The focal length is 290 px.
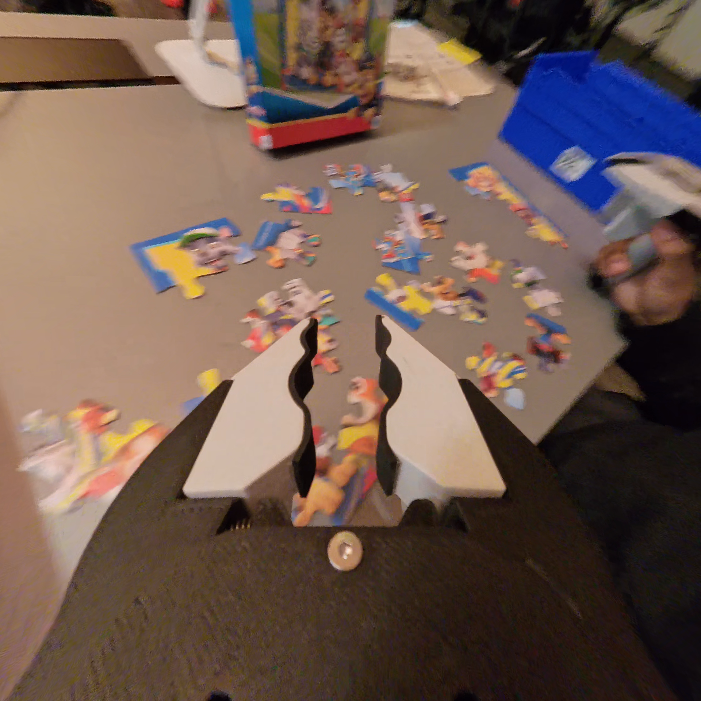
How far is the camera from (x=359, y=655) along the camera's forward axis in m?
0.04

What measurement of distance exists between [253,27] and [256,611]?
1.341ft

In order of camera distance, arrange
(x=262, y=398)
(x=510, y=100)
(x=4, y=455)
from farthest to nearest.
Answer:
(x=510, y=100), (x=4, y=455), (x=262, y=398)

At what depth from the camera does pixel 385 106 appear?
1.554ft

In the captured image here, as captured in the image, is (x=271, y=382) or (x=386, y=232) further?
(x=386, y=232)

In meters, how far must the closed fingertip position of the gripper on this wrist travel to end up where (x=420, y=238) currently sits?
0.24

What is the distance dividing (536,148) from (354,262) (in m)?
0.42

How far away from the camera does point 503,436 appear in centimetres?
7.6

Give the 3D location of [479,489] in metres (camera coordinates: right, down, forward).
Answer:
(0.028, 0.030, 0.064)

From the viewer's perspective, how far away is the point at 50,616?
0.14 m

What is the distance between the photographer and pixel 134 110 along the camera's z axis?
1.099 feet

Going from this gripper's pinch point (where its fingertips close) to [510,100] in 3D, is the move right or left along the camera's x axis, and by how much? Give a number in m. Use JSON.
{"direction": "right", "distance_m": 0.330}

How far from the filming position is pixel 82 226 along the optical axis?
0.823 ft

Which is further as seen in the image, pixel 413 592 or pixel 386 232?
pixel 386 232

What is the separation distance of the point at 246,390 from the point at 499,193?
1.601 feet

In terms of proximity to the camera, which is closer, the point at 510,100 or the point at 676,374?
the point at 676,374

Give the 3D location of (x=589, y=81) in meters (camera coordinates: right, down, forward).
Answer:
(0.426, -0.478, 0.524)

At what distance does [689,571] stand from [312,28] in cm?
53.5

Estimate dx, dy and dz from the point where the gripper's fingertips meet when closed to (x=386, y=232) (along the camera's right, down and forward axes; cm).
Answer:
(4.2, -12.1, 18.4)

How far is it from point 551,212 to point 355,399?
43.5cm

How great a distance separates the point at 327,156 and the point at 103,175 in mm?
243

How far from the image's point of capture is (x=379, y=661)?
0.04m

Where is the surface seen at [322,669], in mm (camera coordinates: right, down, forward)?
(-4, 42, 39)

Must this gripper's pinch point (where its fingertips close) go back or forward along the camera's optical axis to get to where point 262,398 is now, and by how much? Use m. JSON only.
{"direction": "back", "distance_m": 0.066}

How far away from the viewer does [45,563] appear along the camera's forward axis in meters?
0.15

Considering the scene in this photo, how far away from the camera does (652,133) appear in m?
0.50

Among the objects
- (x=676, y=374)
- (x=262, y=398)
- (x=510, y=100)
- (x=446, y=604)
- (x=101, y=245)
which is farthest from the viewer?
(x=510, y=100)
